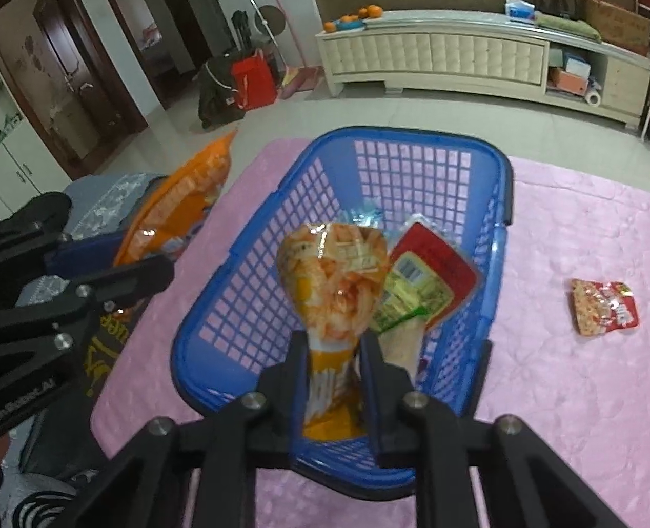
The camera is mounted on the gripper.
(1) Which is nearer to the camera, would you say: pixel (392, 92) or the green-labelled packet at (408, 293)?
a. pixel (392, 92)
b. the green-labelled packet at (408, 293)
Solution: b. the green-labelled packet at (408, 293)
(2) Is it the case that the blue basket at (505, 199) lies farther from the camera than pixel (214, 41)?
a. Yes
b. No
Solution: b. No
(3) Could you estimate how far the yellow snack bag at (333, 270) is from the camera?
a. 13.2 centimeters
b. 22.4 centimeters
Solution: a. 13.2 centimeters
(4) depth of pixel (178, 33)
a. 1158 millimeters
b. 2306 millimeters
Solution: b. 2306 millimeters
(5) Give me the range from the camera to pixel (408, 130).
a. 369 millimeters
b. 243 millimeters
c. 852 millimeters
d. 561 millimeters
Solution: b. 243 millimeters
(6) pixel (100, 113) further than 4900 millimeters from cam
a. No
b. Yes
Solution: a. No
